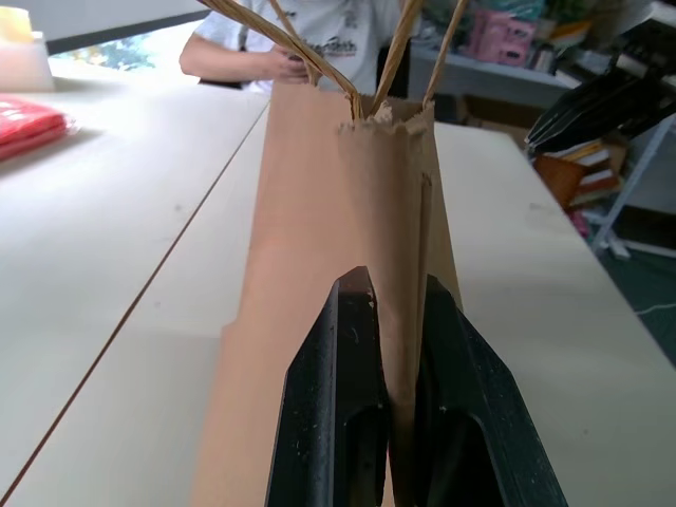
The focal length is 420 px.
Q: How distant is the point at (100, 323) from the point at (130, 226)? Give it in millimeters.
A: Approximately 115 mm.
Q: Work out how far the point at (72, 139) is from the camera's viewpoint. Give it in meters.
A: Approximately 0.46 m.
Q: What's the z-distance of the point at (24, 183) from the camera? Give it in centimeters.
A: Approximately 37 cm.
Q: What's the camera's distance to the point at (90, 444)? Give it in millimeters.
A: Approximately 194 mm.
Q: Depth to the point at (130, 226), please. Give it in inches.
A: Approximately 13 in.
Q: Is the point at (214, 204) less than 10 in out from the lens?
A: No.
